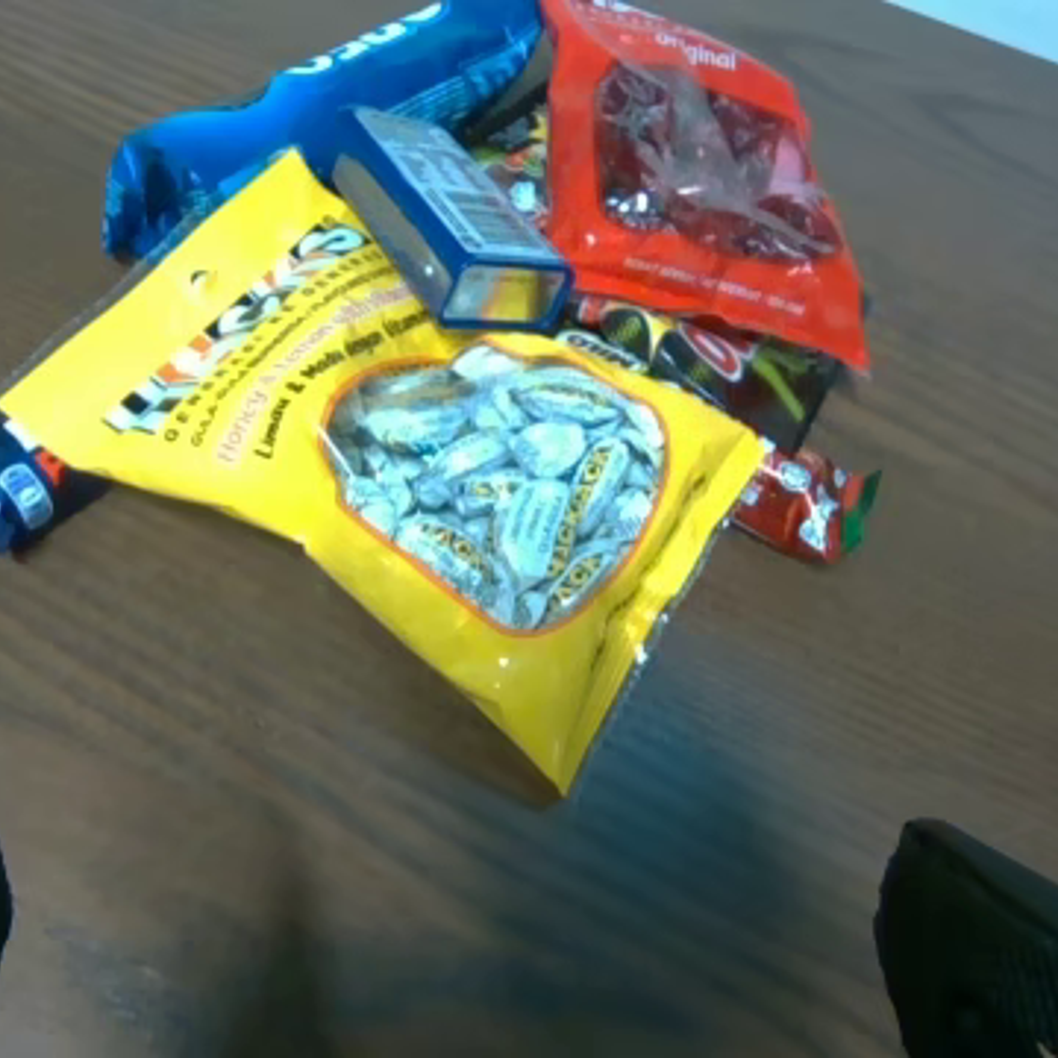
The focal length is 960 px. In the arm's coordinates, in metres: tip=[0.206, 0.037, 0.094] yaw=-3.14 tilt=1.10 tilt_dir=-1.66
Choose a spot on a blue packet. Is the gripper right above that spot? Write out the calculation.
Blue packet: pixel (433, 63)
Where the gripper would land: (326, 1038)
Error right in the image ≈ 0.008 m
Error up in the image ≈ 0.270 m
Image right, in the arm's axes = (cos(yaw), sin(yaw)) = (cos(-3.14), sin(-3.14)) = (-1.000, -0.002)
Image up, in the arm's axes = (-sin(yaw), cos(yaw)) = (0.002, -1.000)
Move = error right * image right + error up * image up = 0.008 * (-1.000, -0.002) + 0.270 * (0.002, -1.000) = (-0.007, -0.270) m
Target = tip + move = (0.206, 0.037) + (-0.007, -0.270) = (0.199, -0.233) m
Length of the move = sqrt((-0.007)^2 + (-0.270)^2) = 0.270 m
Lined up (within 0.02 m)? 0.270 >= 0.02, so no
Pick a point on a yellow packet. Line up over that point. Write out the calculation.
Yellow packet: pixel (504, 483)
Where the gripper would land: (326, 1038)
Error right in the image ≈ 0.029 m
Error up in the image ≈ 0.112 m
Image right, in the arm's axes = (cos(yaw), sin(yaw)) = (cos(-3.14), sin(-3.14)) = (-1.000, -0.002)
Image up, in the arm's axes = (-sin(yaw), cos(yaw)) = (0.002, -1.000)
Move = error right * image right + error up * image up = 0.029 * (-1.000, -0.002) + 0.112 * (0.002, -1.000) = (-0.029, -0.112) m
Target = tip + move = (0.206, 0.037) + (-0.029, -0.112) = (0.177, -0.075) m
Length of the move = sqrt((-0.029)^2 + (-0.112)^2) = 0.116 m
Already lined up (within 0.02 m)? 0.116 >= 0.02, so no
